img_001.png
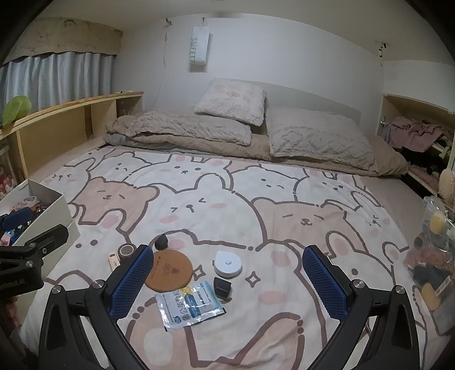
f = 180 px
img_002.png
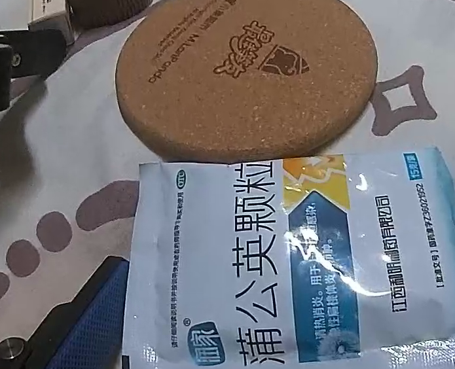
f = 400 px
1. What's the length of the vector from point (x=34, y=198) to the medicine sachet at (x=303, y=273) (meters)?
0.091 m.
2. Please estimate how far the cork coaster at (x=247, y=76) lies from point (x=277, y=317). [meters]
0.078 m.
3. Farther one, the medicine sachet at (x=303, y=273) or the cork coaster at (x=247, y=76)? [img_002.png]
The cork coaster.
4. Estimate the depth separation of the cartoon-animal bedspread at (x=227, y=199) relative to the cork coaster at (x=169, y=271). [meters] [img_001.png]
0.226 m.
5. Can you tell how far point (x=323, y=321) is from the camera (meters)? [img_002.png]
0.090 m.
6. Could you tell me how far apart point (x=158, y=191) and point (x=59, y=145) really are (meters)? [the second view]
0.048 m.
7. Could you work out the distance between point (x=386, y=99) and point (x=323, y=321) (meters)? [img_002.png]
0.079 m.
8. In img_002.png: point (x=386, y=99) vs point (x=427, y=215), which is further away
Point (x=386, y=99).
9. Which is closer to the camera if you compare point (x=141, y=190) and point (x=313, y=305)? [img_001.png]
Point (x=313, y=305).
